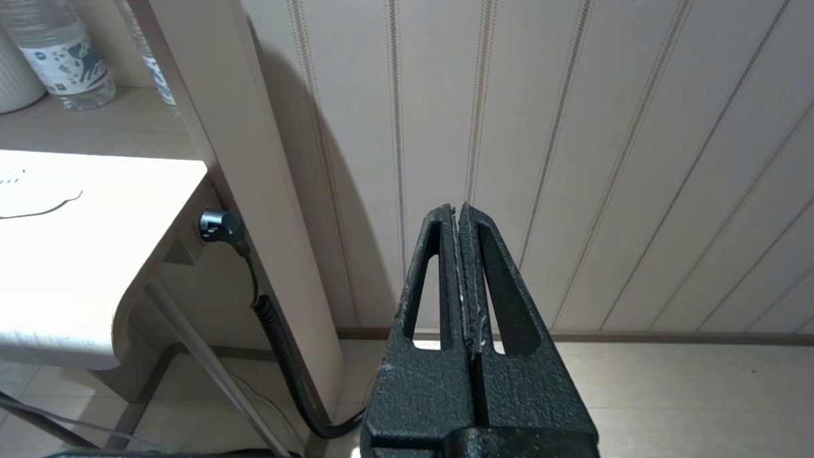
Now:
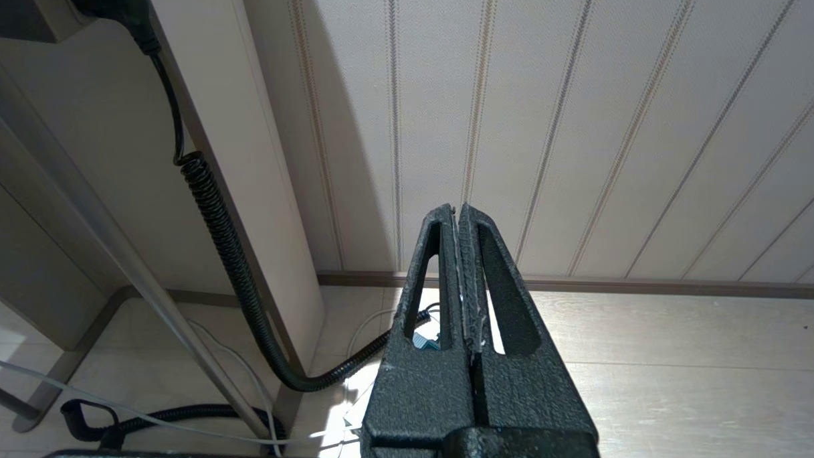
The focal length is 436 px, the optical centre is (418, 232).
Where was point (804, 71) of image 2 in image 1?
[714, 200]
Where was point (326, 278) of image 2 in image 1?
[344, 334]
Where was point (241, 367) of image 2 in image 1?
[276, 415]
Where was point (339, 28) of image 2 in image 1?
[356, 167]
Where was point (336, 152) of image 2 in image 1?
[353, 245]
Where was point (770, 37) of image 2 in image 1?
[684, 180]
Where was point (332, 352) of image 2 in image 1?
[352, 400]
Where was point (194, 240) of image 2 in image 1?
[236, 311]
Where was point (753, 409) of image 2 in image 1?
[704, 445]
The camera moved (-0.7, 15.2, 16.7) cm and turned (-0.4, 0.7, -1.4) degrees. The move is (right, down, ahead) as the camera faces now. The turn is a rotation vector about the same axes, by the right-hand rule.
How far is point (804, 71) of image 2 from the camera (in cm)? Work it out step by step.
In image 1: (714, 200)
Lens distortion: small
With the camera's turn undone = (714, 200) rotated by (0.4, -0.7, 1.4) degrees = (707, 204)
Shift in y = 204 - 71 = 133 px
Pixels from centre = 204 - 232 = -28 px
Depth = (focal length * move down - pixels from centre * move ahead) / shift = (436 * 15.2 - (-28) * 16.7) / 133 = (6627.2 - (-467.6)) / 133 = 7094.8 / 133 = 53.3 cm
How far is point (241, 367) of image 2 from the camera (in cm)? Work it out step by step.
In image 1: (276, 415)
Lens distortion: small
With the camera's turn undone = (276, 415) rotated by (0.4, -0.7, 1.4) degrees = (266, 409)
Shift in y = 409 - 367 = 42 px
Pixels from centre = 409 - 232 = 177 px
Depth = (focal length * move down - pixels from centre * move ahead) / shift = (436 * 15.2 - 177 * 16.7) / 42 = (6627.2 - 2955.9) / 42 = 3671.3 / 42 = 87.4 cm
